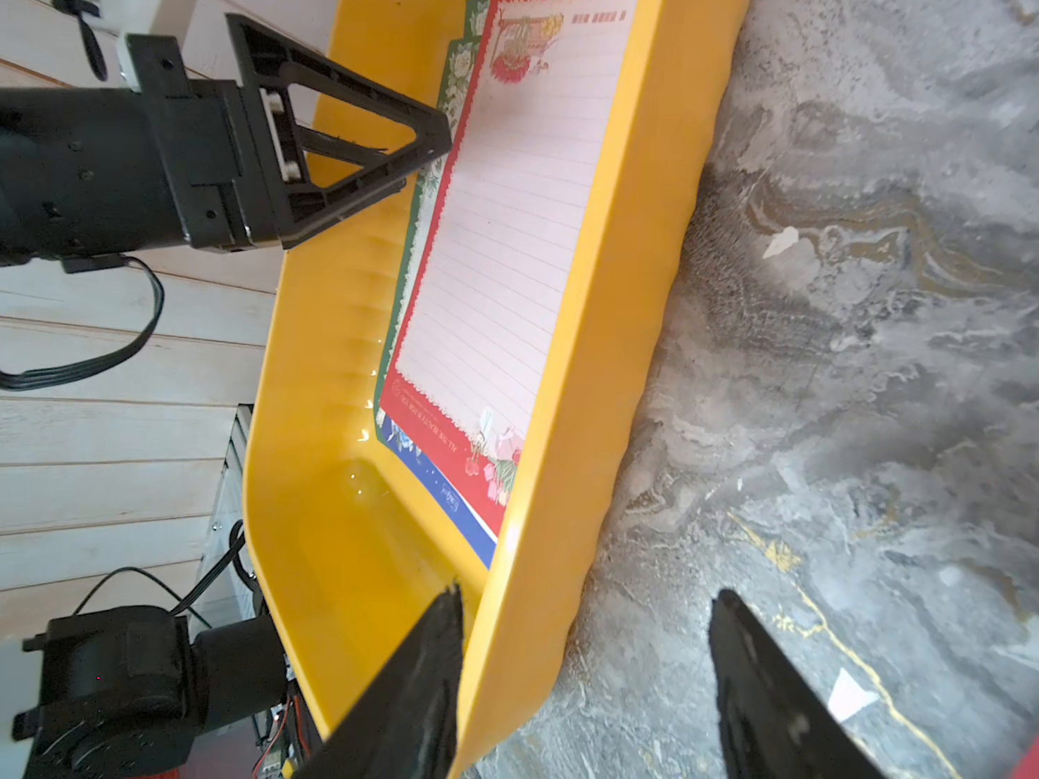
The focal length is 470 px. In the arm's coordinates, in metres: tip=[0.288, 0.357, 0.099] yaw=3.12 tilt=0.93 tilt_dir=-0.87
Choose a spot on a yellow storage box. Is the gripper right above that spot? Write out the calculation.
Yellow storage box: pixel (359, 548)
Spot straight below the gripper: (757, 551)
Gap right in the image ≈ -0.232 m
Gap up in the image ≈ -0.027 m
Image right, in the arm's axes = (cos(yaw), sin(yaw)) = (cos(3.12), sin(3.12)) = (-1.000, 0.022)
Image up, in the arm's axes = (-sin(yaw), cos(yaw)) = (-0.022, -1.000)
Move = gap right × image right + gap up × image up = -0.232 × (-1.000, 0.022) + (-0.027) × (-0.022, -1.000) = (0.233, 0.022) m
Target = tip + move = (0.288, 0.357) + (0.233, 0.022) = (0.521, 0.379) m
Distance to move = √(0.233² + 0.022²) = 0.234 m
Lined up (within 0.02 m)? 0.234 ≥ 0.02, so no
